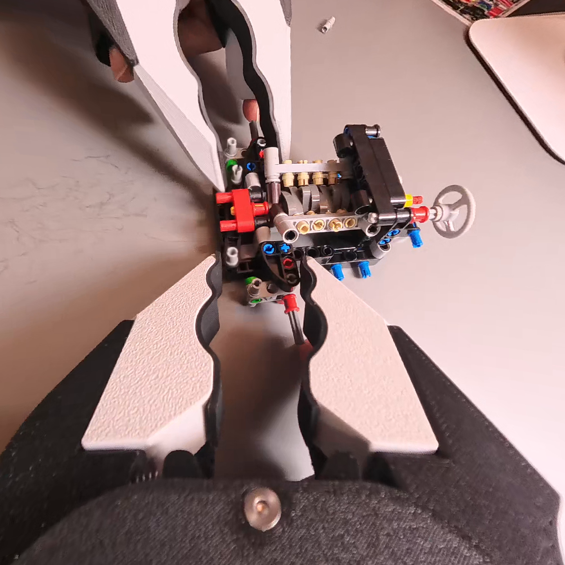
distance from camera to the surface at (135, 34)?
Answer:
Looks like 12.8 centimetres.
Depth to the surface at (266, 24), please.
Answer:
Looks like 14.8 centimetres.
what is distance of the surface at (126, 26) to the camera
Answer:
Close to 12.6 centimetres.
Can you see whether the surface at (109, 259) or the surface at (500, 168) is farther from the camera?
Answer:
The surface at (500, 168), it's more distant.
